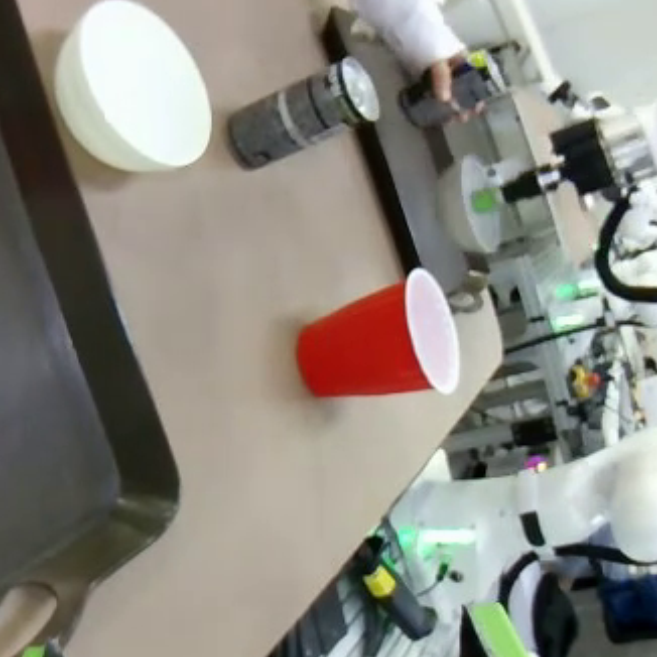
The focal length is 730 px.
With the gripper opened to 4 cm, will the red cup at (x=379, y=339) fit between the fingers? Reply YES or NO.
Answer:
NO
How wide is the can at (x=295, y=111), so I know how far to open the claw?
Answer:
Just about 5.0 cm.
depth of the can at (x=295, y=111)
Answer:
It's about 52.7 cm away.
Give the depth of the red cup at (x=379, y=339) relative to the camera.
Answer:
Roughly 52.6 cm.
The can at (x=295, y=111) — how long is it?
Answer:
I'd guess 12.2 cm.
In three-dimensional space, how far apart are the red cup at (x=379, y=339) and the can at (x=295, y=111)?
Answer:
My estimate is 18.2 cm.
